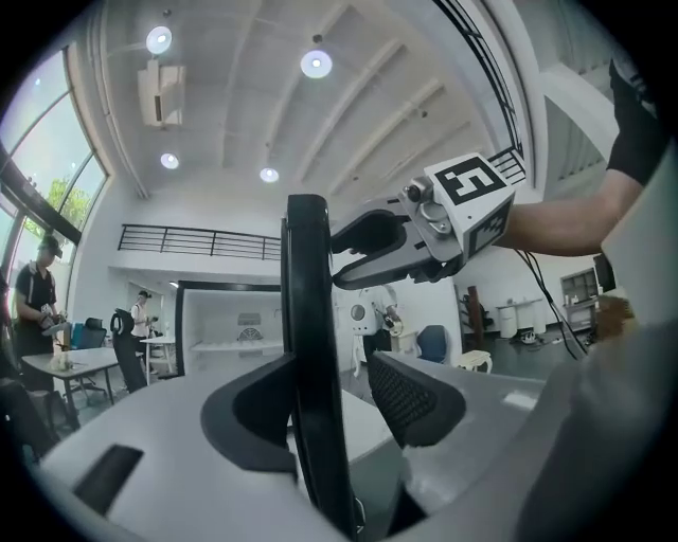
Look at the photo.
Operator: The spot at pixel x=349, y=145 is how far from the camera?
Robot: 441.7 centimetres
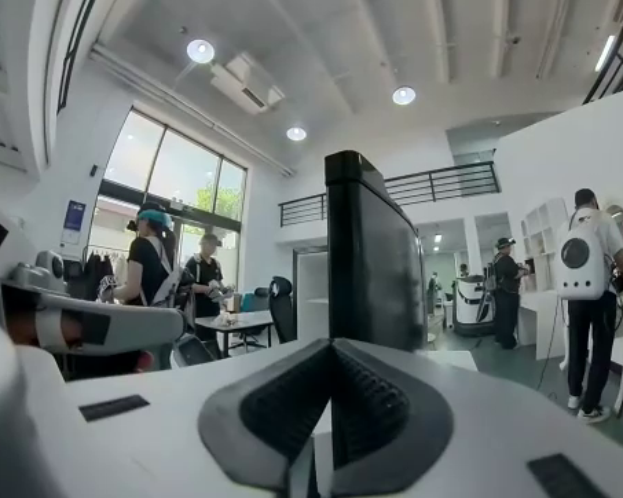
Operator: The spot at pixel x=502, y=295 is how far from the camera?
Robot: 242.6 centimetres
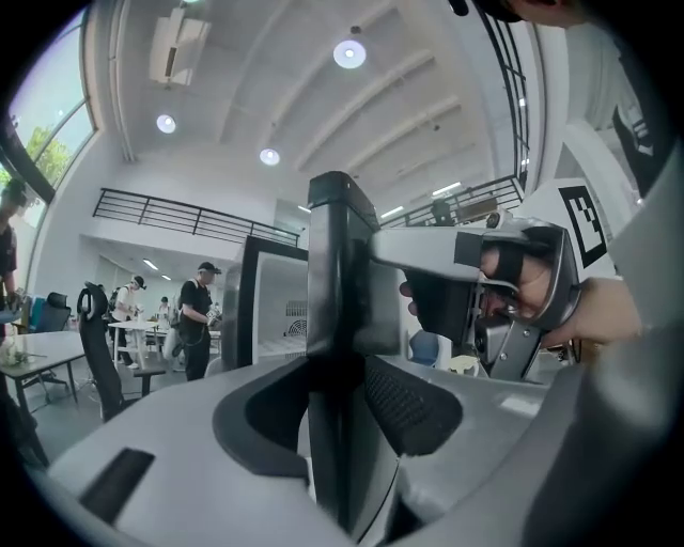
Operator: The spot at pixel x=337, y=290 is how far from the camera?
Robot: 10.6 centimetres
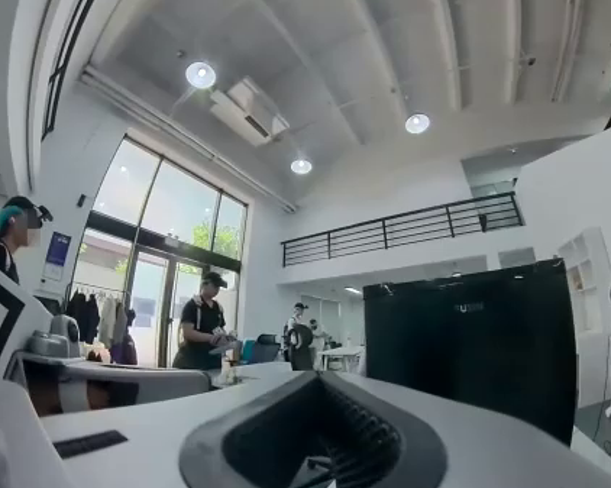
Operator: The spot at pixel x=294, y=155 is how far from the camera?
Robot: 610.5 centimetres
